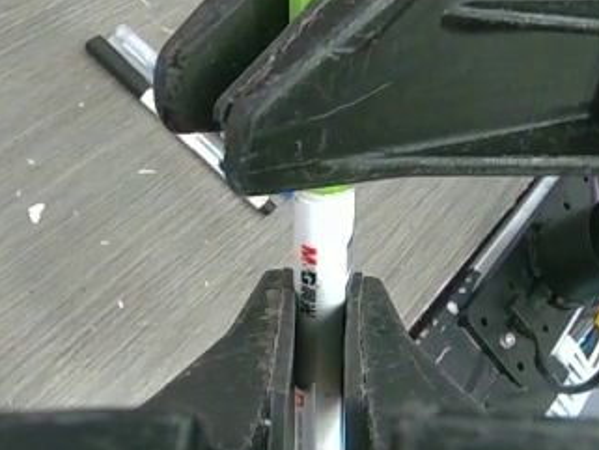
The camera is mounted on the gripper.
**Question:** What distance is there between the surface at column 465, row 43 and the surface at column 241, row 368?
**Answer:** 54 mm.

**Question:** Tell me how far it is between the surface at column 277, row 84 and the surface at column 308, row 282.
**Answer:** 44 mm.

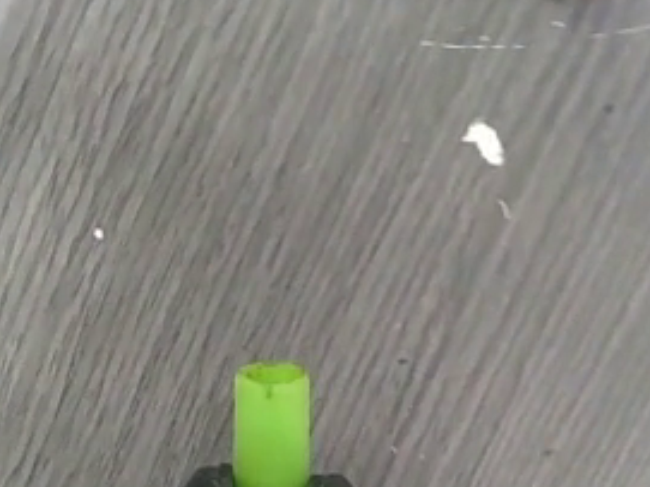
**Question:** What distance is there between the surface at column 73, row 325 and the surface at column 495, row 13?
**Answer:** 93 mm.

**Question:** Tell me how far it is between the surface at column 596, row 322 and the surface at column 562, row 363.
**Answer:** 11 mm.

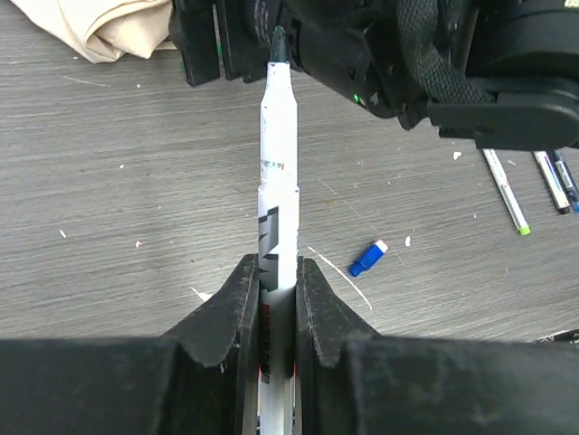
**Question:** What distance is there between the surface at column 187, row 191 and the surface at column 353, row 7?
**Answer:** 237 mm.

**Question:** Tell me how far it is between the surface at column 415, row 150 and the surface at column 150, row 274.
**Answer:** 270 mm.

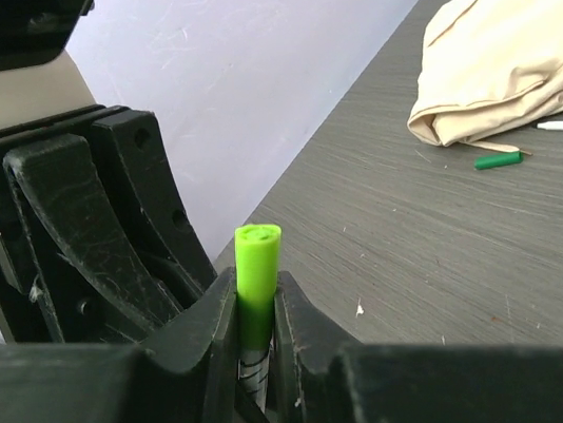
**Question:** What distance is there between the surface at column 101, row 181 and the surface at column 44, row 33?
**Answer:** 49 mm.

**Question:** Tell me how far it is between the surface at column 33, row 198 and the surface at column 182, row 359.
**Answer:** 76 mm.

